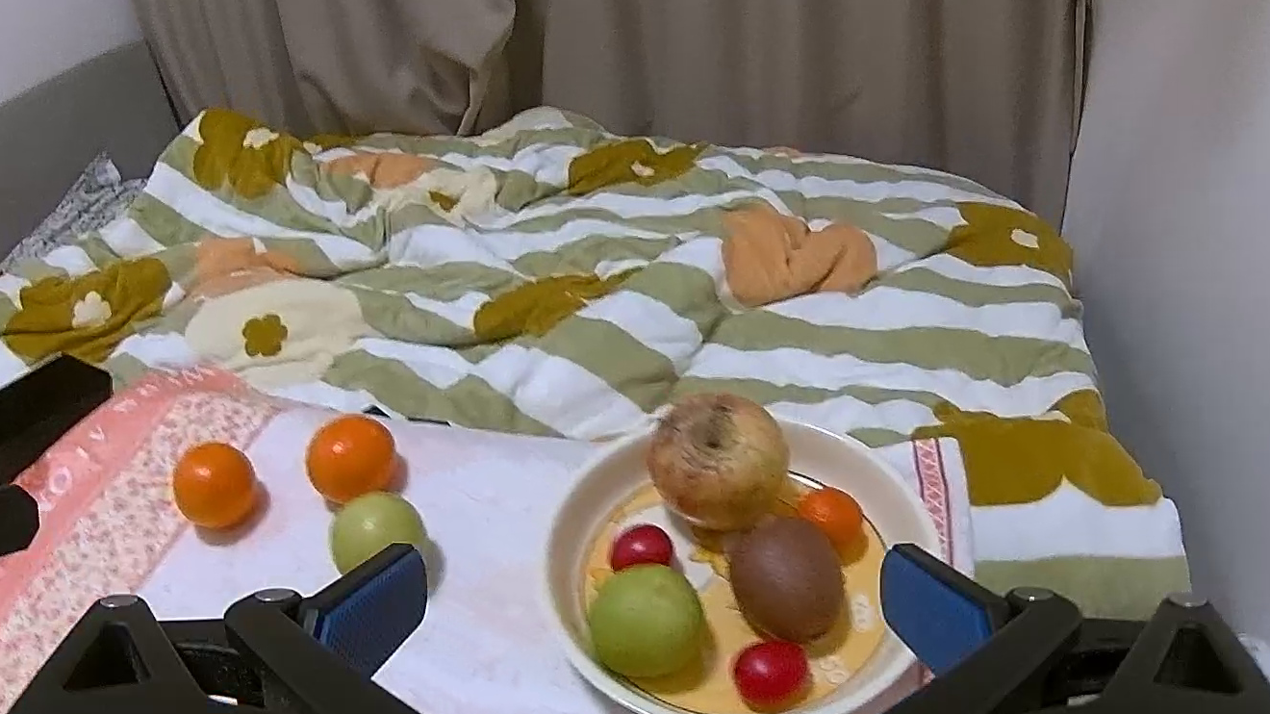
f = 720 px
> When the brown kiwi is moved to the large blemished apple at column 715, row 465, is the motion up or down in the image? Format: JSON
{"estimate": "up"}
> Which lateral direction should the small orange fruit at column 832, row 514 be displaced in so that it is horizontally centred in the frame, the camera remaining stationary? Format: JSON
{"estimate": "left"}
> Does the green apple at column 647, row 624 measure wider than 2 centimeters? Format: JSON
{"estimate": true}
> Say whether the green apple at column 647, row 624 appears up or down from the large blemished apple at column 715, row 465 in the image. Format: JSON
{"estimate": "down"}
